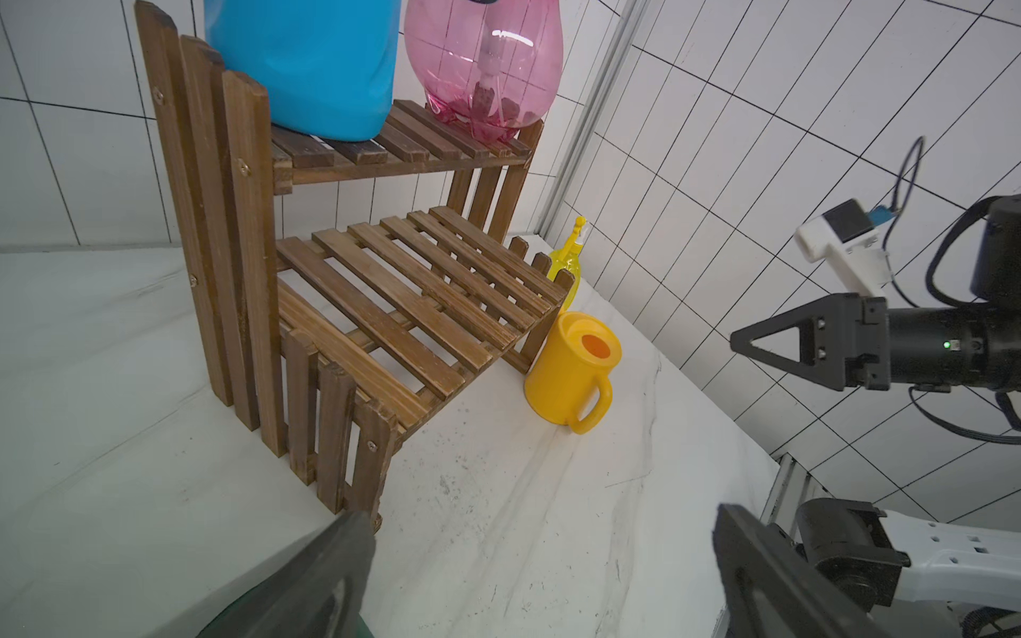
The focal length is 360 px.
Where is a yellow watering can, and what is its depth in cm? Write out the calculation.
Pixel: (579, 355)
Endpoints: (552, 422), (602, 323)
Apparent size = √((602 − 552)² + (422 − 323)²) = 111 px
Actual size ≈ 14.0 cm
Depth = focal length × actual size ÷ apparent size = 360 × 14.0 ÷ 111 = 45.4 cm
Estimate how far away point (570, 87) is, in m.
0.73
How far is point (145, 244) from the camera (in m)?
0.44
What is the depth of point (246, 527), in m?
0.28
